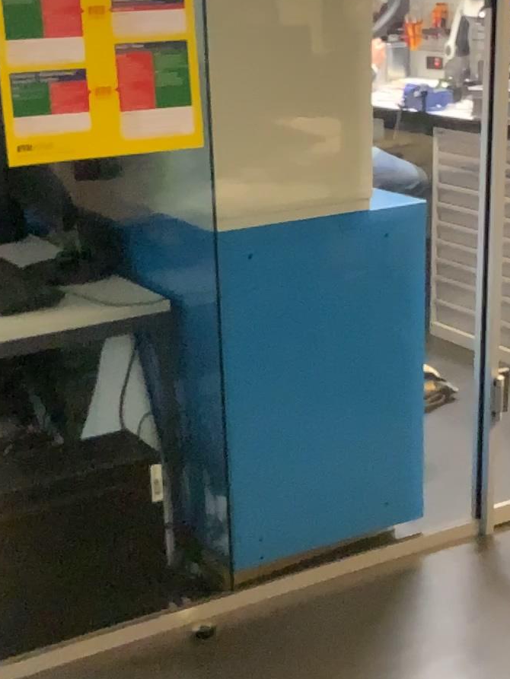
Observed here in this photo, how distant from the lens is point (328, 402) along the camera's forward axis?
9.82ft

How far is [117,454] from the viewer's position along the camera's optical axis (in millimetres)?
2790

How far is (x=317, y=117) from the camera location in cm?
277

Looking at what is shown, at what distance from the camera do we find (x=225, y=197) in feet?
8.97

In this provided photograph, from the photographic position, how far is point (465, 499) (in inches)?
135

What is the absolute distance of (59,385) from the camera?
406 centimetres

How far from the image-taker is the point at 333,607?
2927 millimetres

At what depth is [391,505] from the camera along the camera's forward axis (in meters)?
3.17

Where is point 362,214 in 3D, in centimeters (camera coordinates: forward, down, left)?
(292, -30, -26)

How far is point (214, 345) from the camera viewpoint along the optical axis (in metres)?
2.85
